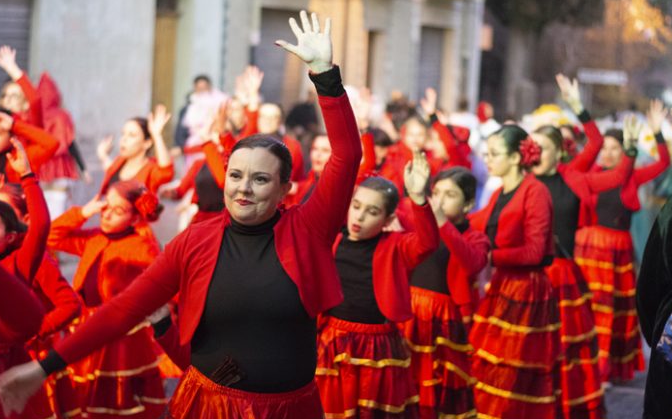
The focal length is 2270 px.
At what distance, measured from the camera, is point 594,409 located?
14.8 meters

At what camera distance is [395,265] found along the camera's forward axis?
11678 millimetres

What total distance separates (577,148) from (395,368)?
1212cm

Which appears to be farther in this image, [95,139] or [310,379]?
[95,139]

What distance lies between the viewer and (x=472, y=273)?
504 inches

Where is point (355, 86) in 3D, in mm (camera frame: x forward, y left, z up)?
(45036, -387, 2441)

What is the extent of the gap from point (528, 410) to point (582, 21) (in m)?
51.2

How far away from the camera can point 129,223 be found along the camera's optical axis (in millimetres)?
13442

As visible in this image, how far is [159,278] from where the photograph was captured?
8676 millimetres

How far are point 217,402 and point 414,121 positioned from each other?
12.8 meters

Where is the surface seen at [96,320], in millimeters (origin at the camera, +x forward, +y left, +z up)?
(8347, 881, -408)

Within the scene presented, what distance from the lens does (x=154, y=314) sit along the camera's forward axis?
9.07 meters

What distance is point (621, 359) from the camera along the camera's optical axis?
1856cm

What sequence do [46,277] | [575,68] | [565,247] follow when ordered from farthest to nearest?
[575,68] → [565,247] → [46,277]

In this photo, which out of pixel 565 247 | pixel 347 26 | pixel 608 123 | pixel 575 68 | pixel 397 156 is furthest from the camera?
pixel 575 68

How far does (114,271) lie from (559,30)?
6550 centimetres

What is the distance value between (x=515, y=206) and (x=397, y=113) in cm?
1676

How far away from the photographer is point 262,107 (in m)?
19.9

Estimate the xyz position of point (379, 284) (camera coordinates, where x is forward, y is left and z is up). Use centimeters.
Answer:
(1162, -22, -38)

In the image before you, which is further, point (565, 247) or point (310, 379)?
point (565, 247)

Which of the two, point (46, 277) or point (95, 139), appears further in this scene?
point (95, 139)

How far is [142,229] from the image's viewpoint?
13.6 meters

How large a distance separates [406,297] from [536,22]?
53.2 meters
